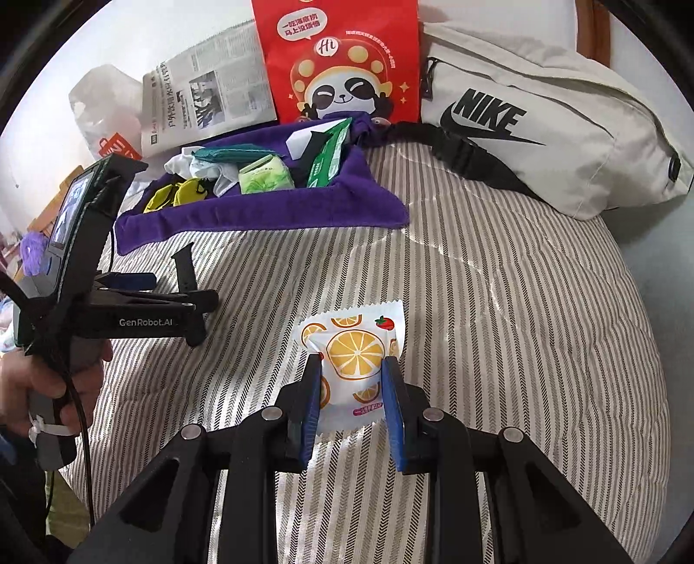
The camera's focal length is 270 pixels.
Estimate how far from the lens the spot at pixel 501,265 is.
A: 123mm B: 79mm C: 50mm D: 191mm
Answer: D
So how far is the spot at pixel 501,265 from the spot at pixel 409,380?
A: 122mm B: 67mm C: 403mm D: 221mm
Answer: A
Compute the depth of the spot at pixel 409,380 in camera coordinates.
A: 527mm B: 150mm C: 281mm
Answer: B
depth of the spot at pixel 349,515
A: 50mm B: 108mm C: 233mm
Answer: B
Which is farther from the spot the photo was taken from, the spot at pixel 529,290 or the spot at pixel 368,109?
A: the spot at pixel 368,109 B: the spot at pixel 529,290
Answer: A
